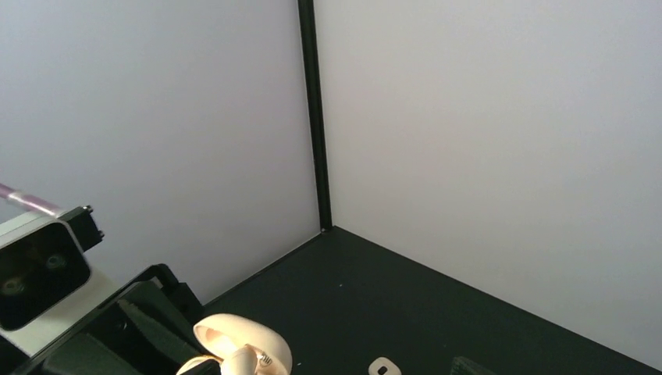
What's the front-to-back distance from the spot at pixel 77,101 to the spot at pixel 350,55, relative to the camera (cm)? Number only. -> 23.1
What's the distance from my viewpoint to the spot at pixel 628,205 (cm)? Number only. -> 52.6
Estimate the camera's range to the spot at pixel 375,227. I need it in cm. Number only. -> 95.3
